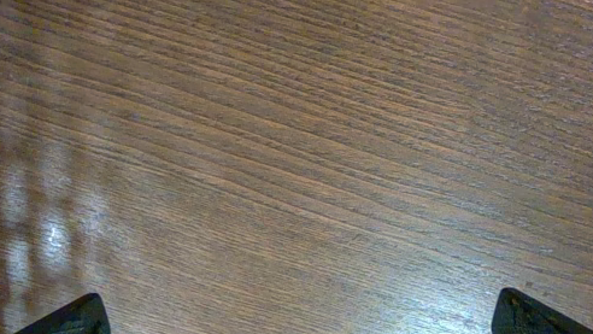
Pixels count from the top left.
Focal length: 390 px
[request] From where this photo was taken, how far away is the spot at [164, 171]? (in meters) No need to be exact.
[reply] ~0.17 m
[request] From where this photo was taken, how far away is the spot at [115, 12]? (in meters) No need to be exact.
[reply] ~0.15 m
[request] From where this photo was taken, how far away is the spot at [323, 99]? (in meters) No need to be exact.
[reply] ~0.15 m
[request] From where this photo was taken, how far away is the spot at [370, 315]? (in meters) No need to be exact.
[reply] ~0.18 m
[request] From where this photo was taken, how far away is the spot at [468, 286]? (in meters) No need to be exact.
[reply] ~0.17 m
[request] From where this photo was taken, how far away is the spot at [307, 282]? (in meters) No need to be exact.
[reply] ~0.17 m
